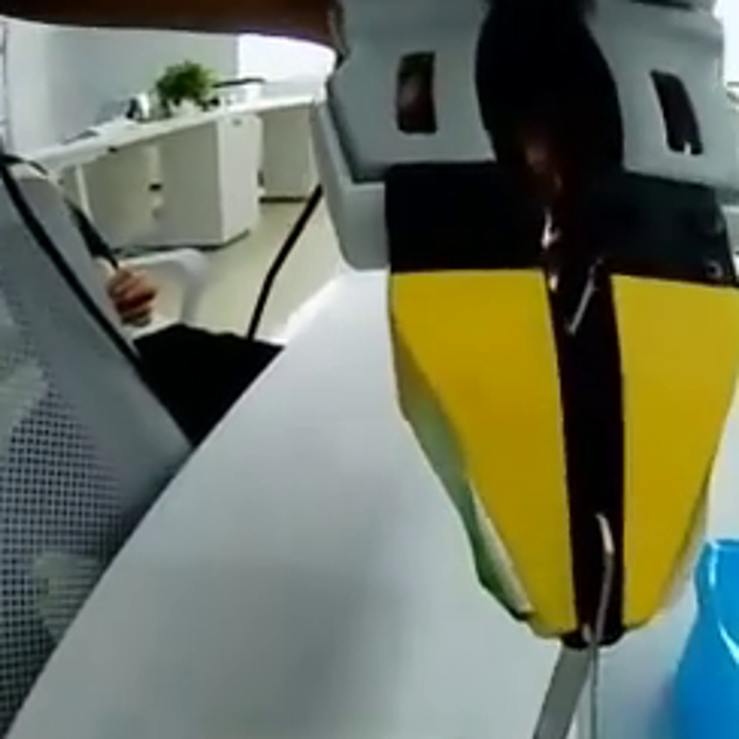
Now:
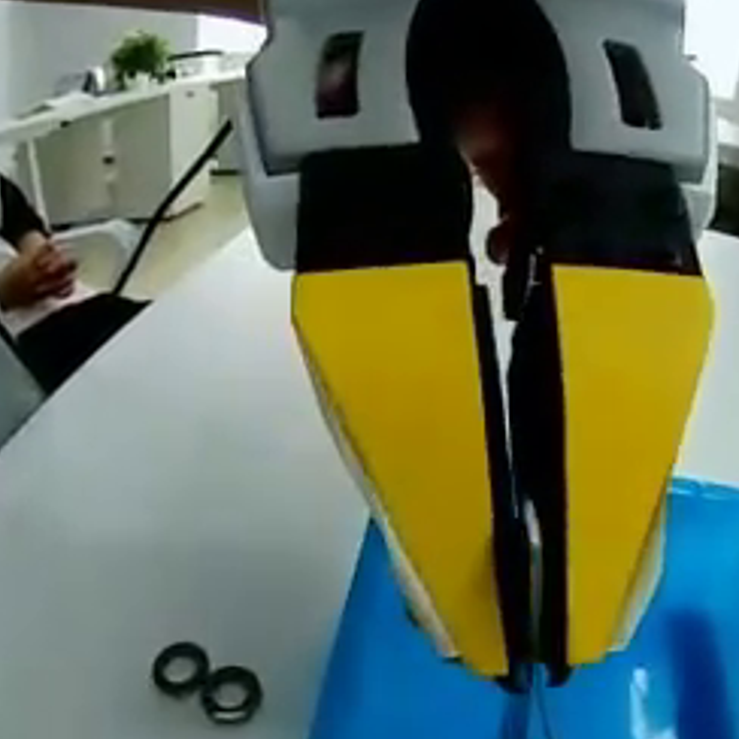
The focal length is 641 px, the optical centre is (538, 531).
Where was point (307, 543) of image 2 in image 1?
hidden
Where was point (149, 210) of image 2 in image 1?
[205, 237]
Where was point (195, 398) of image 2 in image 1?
[378, 456]
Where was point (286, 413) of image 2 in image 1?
hidden
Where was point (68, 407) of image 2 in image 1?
[223, 460]
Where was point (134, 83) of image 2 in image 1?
[179, 110]
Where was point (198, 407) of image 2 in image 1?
[385, 467]
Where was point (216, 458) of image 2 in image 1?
[427, 528]
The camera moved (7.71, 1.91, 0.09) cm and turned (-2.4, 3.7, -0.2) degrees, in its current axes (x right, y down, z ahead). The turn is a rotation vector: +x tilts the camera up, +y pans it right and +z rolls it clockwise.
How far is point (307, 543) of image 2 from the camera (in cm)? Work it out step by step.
In image 1: hidden, so can't triangulate
Depth by eye ≈ 22.2 cm
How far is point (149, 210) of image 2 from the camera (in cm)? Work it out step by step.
In image 1: (205, 237)
Lens distortion: too large to triangulate
Depth by eye ≈ 256.4 cm
